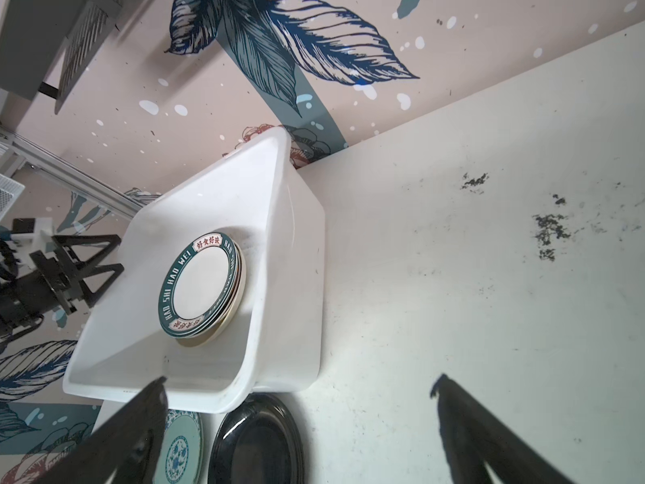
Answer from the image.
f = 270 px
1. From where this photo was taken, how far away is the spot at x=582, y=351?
approx. 9.2 in
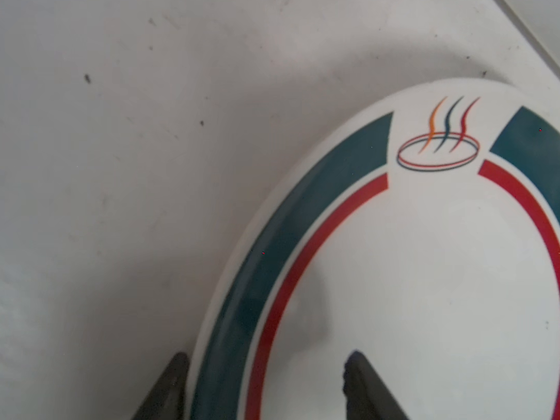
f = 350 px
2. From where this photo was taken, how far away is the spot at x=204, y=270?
approx. 3.8 in
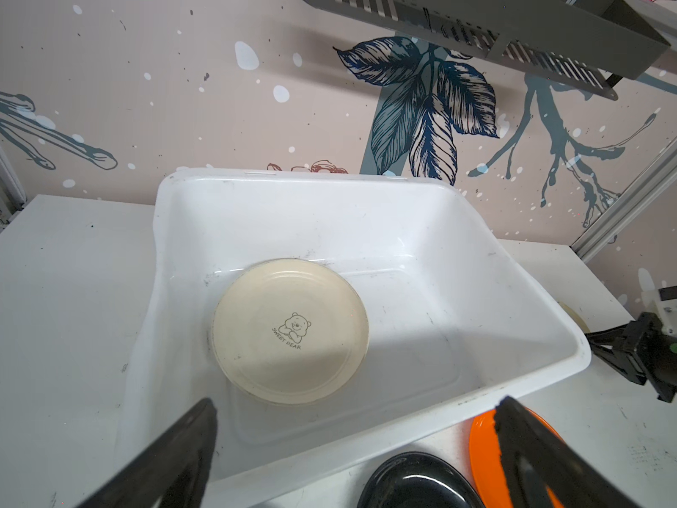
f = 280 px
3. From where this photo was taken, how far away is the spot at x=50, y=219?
approx. 17.3 in
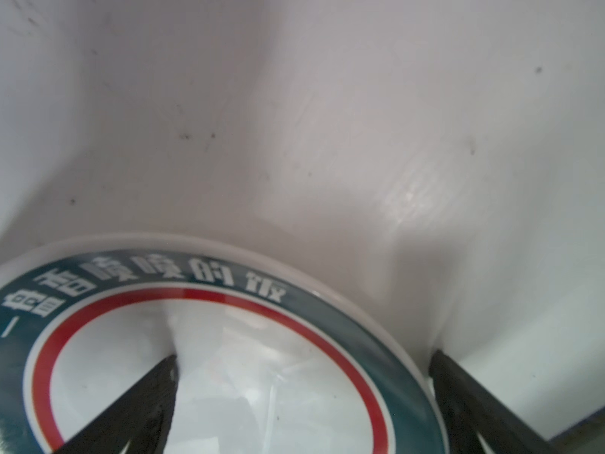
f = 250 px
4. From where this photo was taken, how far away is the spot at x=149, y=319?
approx. 3.3 in
